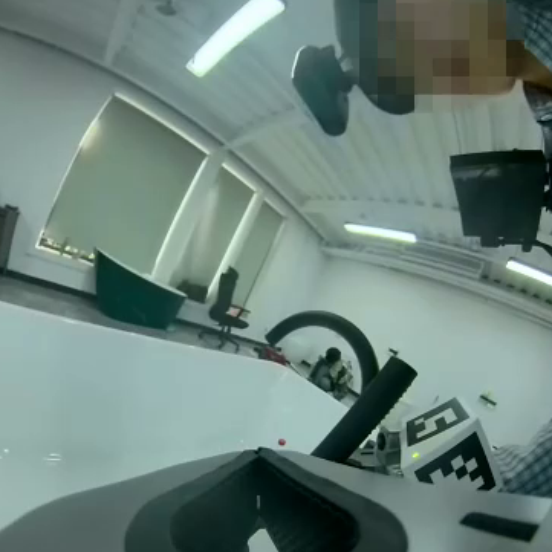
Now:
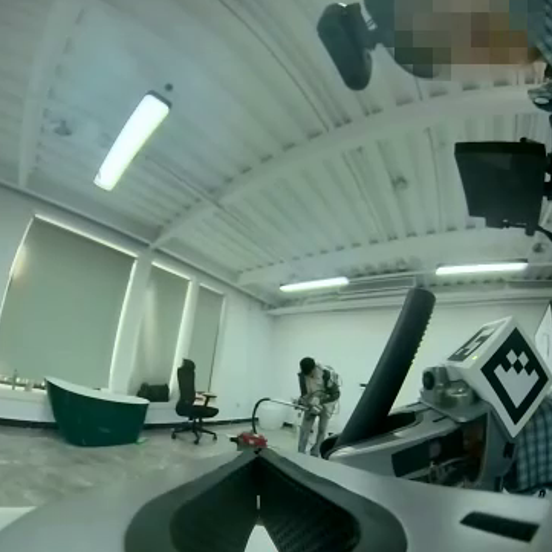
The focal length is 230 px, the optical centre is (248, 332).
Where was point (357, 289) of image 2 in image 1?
[421, 253]
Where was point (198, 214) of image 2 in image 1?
[283, 123]
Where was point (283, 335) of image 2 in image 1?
[332, 278]
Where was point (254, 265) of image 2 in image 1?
[325, 194]
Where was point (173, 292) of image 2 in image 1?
[236, 200]
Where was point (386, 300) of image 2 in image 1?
[446, 275]
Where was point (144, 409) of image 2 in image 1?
[180, 301]
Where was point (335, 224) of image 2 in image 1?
[423, 175]
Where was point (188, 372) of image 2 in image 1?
[230, 280]
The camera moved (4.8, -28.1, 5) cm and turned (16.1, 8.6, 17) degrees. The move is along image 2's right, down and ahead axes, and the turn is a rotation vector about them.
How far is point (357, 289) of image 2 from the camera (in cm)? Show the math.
Same point in image 1: (421, 253)
Lens distortion: too large to triangulate
Depth by eye ≈ 422.8 cm
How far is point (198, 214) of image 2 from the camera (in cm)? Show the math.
Same point in image 1: (283, 123)
Lens distortion: too large to triangulate
Depth by eye ≈ 283.4 cm
